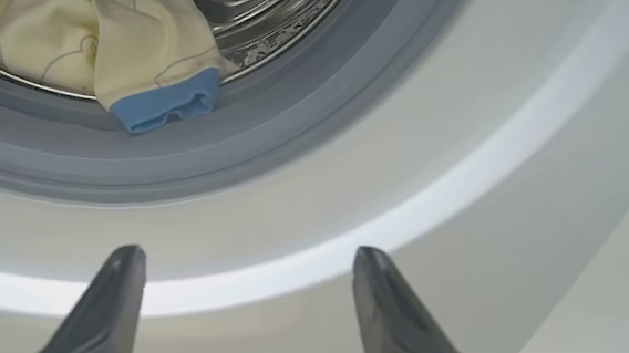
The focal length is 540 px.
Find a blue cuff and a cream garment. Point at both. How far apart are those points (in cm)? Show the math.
Blue cuff: pixel (183, 100), depth ≈ 31.5 cm
Cream garment: pixel (109, 39), depth ≈ 32.9 cm
Difference in the image plane ≈ 6.2 cm
Depth difference = 32.9 - 31.5 = 1.4 cm
Total distance = √(difference in the image plane² + depth difference²) = √(6.2² + 1.4²) = 6.4 cm
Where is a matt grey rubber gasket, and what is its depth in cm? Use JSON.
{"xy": [34, 142], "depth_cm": 27.3}
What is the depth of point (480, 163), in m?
0.276
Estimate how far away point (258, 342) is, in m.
0.352
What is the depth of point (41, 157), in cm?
27.0
